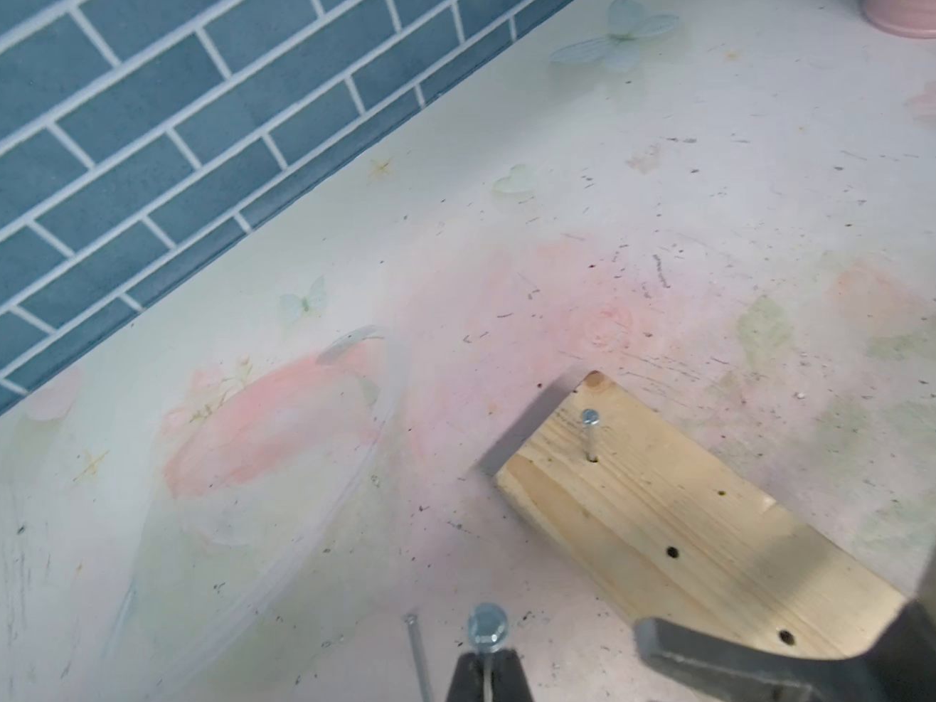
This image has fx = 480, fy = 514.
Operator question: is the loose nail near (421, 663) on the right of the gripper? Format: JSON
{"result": false}
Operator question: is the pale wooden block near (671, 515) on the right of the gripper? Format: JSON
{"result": true}
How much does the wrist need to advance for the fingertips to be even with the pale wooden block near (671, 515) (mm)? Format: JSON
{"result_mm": 104}
